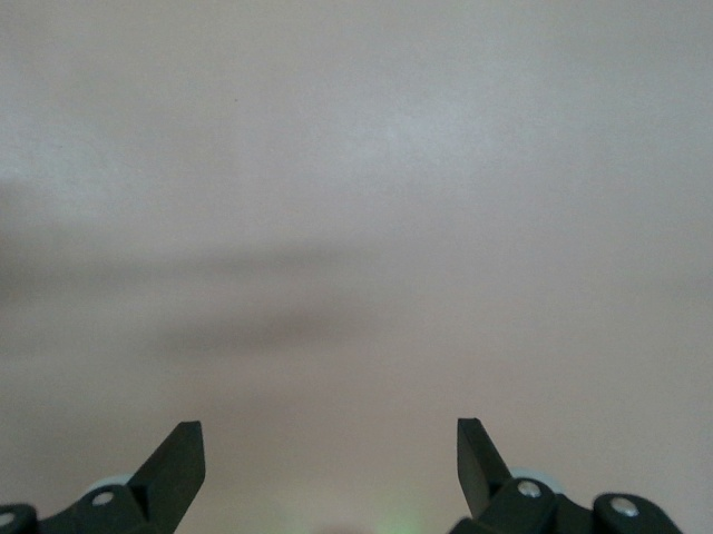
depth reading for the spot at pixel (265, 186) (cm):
57
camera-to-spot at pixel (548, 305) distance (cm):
61
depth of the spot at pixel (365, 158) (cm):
56
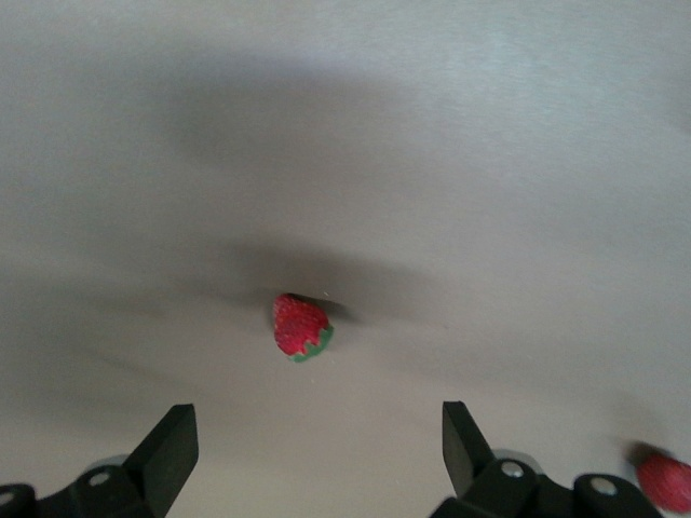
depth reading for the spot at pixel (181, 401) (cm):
26
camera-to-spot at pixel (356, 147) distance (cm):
20
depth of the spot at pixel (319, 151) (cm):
20
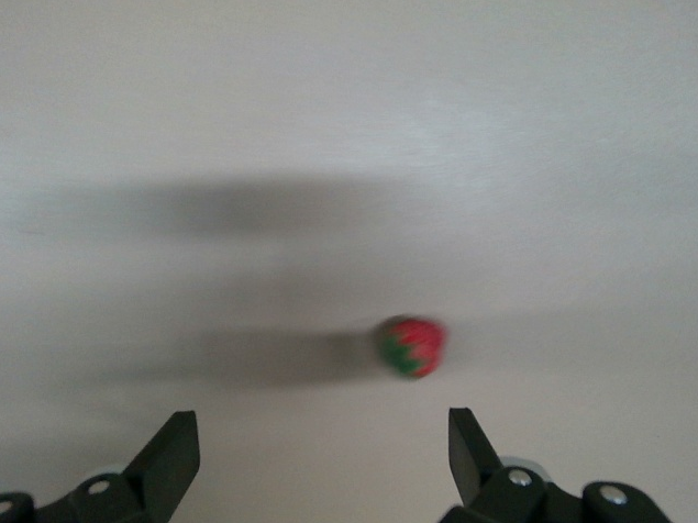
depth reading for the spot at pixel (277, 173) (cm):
22
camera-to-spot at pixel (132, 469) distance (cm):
11
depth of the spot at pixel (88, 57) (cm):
21
